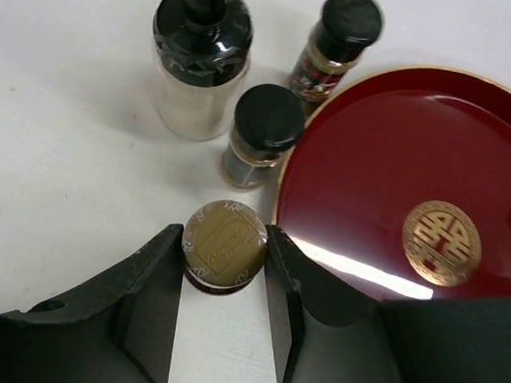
estimated 3D distance, the dark bottle at (202, 25) to the round black-capped jar at (268, 125) = 2.5 inches.
the dark bottle at (202, 25) distance from lens = 8.1 inches.
width of the round black-capped jar at (268, 125) in scene = 1.4 inches.
distance from camera to the round black-capped jar at (268, 125) = 8.5 inches.
